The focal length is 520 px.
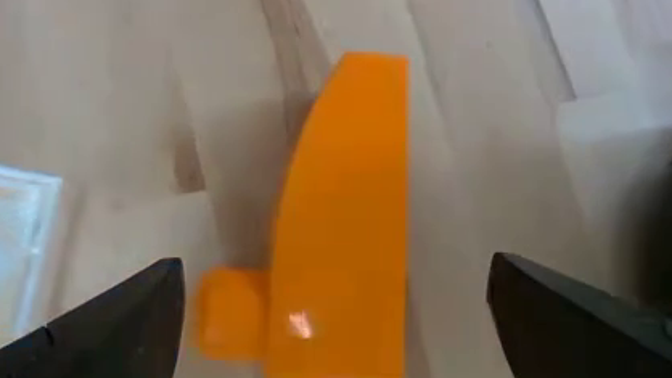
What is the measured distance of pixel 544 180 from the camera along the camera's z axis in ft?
0.67

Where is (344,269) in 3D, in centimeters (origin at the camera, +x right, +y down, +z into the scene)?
(0.2, 2.3, 14.8)

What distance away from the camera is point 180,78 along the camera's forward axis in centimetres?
17.6

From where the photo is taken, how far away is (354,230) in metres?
0.15

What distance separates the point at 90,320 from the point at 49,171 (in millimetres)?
107

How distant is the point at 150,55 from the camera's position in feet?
0.57

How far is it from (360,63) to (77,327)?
11.3cm

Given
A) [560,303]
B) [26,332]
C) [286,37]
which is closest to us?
[560,303]

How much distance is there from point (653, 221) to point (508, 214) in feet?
0.16

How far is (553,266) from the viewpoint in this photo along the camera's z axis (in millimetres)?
199

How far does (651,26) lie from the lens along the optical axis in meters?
0.23

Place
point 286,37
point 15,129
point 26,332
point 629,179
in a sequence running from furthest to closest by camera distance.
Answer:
point 629,179
point 286,37
point 15,129
point 26,332

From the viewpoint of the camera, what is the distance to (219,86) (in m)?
0.18

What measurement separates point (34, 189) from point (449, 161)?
138 millimetres

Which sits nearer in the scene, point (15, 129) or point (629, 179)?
point (15, 129)

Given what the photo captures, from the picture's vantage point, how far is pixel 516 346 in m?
0.10

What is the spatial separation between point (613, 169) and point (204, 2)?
167mm

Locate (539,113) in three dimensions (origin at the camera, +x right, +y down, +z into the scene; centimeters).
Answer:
(7.8, -2.9, 20.7)

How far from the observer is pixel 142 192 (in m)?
0.17

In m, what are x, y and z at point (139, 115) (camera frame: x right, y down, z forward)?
(-0.066, -0.025, 0.171)

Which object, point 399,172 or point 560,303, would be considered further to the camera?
point 399,172

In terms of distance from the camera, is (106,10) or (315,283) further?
(106,10)
